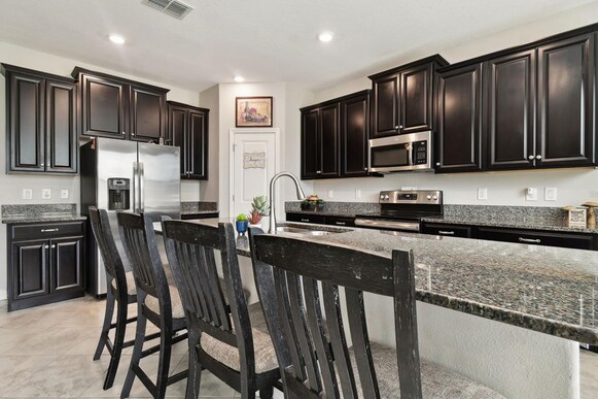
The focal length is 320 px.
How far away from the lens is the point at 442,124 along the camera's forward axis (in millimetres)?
3292

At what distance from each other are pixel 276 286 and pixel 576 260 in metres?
1.13

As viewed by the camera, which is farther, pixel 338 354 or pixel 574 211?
pixel 574 211

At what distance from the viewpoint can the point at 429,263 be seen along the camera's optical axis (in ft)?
3.54

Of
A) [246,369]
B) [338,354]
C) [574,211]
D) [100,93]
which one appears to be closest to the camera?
[338,354]

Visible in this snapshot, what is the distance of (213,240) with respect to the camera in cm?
100

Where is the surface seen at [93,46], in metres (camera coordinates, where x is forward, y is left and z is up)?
(3.48, 2.30, 1.70)

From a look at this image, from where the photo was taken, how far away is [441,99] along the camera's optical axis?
10.8 ft

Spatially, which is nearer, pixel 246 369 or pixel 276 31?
pixel 246 369

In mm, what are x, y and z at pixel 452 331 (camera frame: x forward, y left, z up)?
(1016, -485, -417)

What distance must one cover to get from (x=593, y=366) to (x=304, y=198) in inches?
87.8

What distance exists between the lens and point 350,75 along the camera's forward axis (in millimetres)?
4444

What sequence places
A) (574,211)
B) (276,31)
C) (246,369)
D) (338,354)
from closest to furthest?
(338,354) < (246,369) < (574,211) < (276,31)

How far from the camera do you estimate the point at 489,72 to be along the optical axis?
2.98 m

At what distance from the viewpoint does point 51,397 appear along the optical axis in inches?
71.4

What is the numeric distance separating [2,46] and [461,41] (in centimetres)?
499

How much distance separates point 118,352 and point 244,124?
11.5 ft

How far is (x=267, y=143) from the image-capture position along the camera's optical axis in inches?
186

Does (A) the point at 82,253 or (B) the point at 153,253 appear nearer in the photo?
(B) the point at 153,253

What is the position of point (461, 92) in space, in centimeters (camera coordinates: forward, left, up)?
(315, -162, 107)

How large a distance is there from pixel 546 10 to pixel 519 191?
1.63m

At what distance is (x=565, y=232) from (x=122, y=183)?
4.23 metres

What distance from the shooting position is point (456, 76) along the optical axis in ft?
10.4
